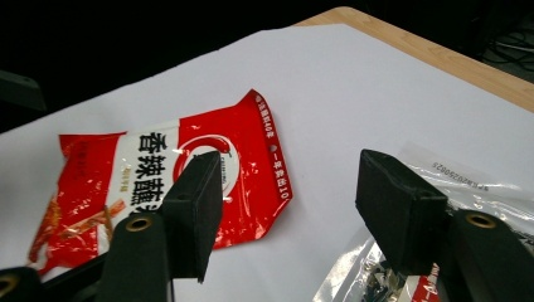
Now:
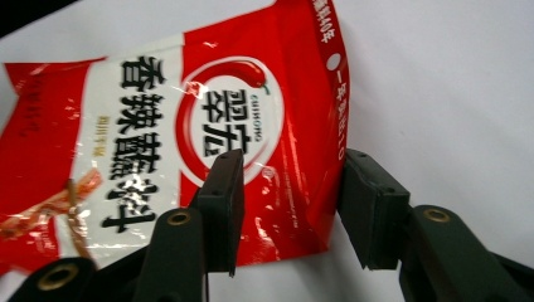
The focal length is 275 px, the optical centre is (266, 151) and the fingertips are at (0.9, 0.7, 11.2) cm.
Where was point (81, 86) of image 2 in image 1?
[113, 149]
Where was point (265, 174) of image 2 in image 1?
[227, 200]
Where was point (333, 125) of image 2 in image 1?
[272, 179]
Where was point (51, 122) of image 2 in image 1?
[93, 171]
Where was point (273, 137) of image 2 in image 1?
[233, 181]
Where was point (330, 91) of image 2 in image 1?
[269, 160]
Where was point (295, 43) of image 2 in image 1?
[248, 129]
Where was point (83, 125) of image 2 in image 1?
[114, 173]
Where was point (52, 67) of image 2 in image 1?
[92, 137]
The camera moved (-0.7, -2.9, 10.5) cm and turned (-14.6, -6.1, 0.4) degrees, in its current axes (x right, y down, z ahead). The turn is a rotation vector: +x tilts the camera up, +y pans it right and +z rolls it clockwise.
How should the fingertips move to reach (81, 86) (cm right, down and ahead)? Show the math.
Match in image 1: (113, 149)
Lens distortion: small
Corrected for the turn = (113, 149) rotated by (14.6, 6.1, -0.4) degrees = (145, 80)
Parallax in x = 145 - 81 = 64 px
Pixels from centre = 145 - 266 = -121 px
Depth = (focal length * move right - pixels from centre * move ahead) / parallax = (275 * (-0.7) - (-121) * 10.5) / 64 = (-192.5 - (-1270.5)) / 64 = 1078 / 64 = 16.8 cm
Right of the camera = (x - centre x) * depth / focal length = (81 - 266) * 16.8 / 275 = -11.3 cm
Down from the camera = (y - centre y) * depth / focal length = (86 - 151) * 16.8 / 275 = -4.0 cm
Offset = (right, down, depth) - fingertips = (-11.3, -4.0, 16.8) - (0.9, 0.7, 11.2) = (-12.2, -4.7, 5.6) cm
If I closed now, would that point be between the fingertips? no
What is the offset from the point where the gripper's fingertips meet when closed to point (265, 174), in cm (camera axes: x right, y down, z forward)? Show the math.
Match in image 1: (227, 200)
Lens distortion: small
Corrected for the turn = (227, 200) rotated by (14.6, 6.1, -0.4) degrees = (257, 129)
Parallax in y = 129 - 174 = -45 px
Pixels from centre = 129 - 151 = -22 px
Depth = (focal length * move down - pixels from centre * move ahead) / parallax = (275 * (-2.9) - (-22) * 10.5) / (-45) = (-797.5 - (-231)) / (-45) = -566.5 / (-45) = 12.6 cm
Right of the camera = (x - centre x) * depth / focal length = (265 - 266) * 12.6 / 275 = 0.0 cm
Down from the camera = (y - centre y) * depth / focal length = (174 - 151) * 12.6 / 275 = 1.1 cm
Offset = (right, down, depth) - fingertips = (0.0, 1.1, 12.6) - (0.9, 0.7, 11.2) = (-0.9, 0.4, 1.4) cm
If I closed now, would that point be between the fingertips? maybe
